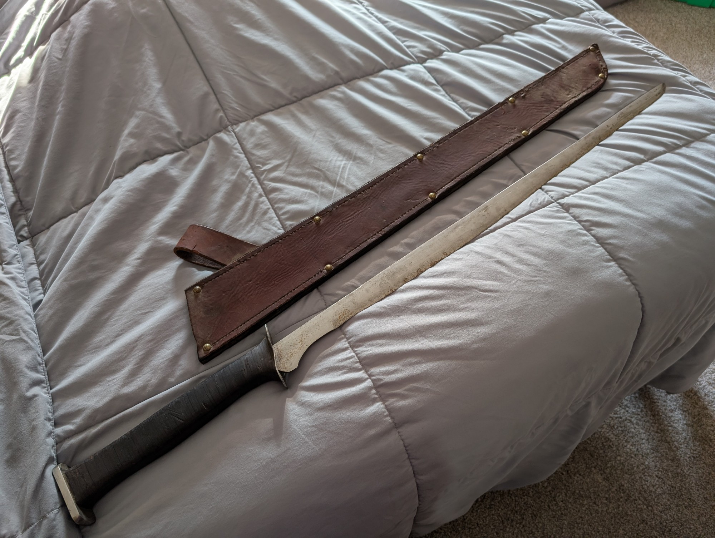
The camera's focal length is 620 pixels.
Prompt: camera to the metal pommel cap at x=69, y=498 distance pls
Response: 47.8cm

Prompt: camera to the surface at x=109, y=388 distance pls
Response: 53.0cm

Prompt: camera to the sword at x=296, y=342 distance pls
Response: 53.9cm

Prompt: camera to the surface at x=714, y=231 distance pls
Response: 59.3cm

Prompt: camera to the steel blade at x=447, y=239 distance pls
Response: 59.7cm

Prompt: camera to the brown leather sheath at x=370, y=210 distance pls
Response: 62.7cm

